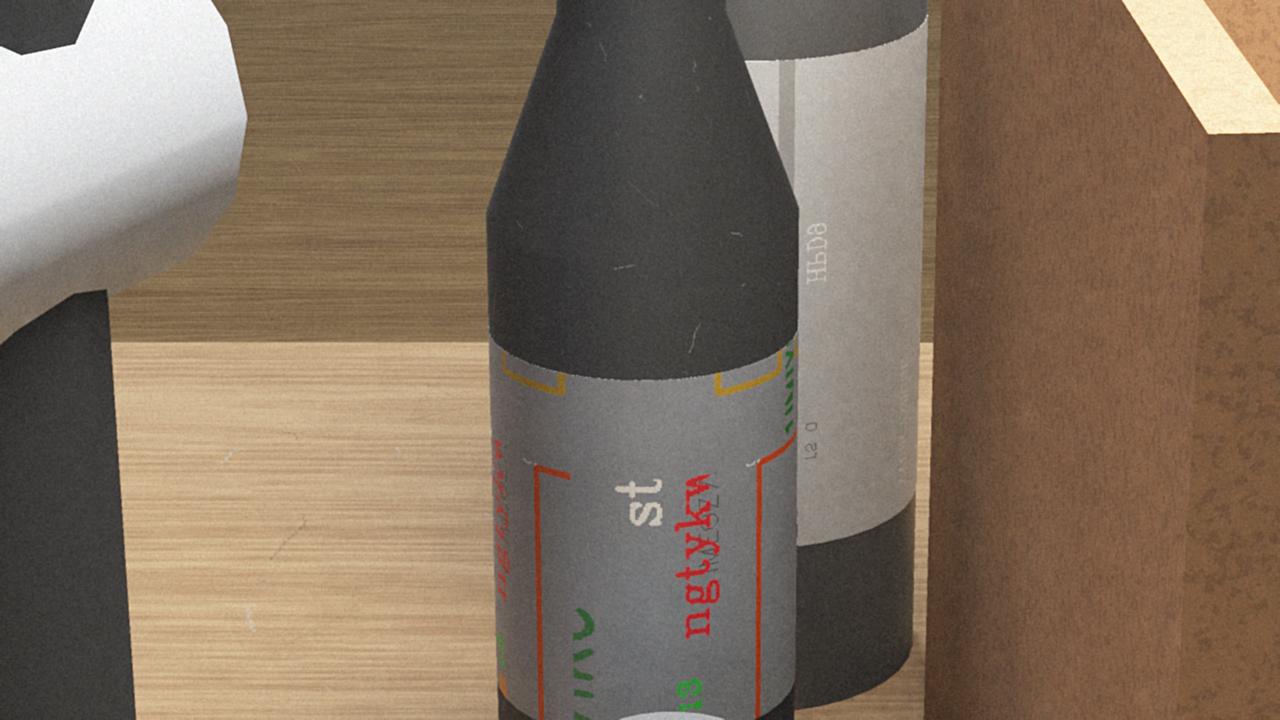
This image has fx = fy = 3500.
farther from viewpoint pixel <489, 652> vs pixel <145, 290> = pixel <145, 290>
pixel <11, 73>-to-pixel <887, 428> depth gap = 26.8 centimeters
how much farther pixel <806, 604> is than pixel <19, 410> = 24.9 centimeters
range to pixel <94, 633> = 53.9 centimeters
